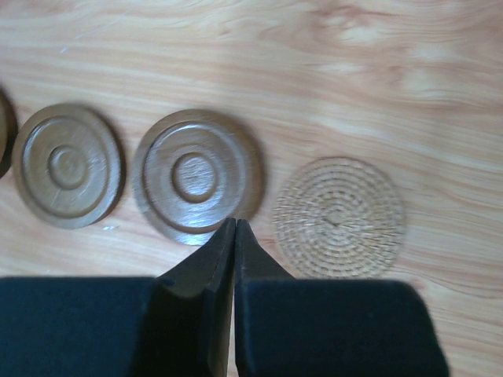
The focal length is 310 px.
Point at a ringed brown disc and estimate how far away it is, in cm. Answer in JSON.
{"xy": [339, 216], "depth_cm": 22.9}
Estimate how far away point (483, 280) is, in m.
0.22
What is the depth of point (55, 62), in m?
0.27
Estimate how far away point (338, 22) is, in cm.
22.4
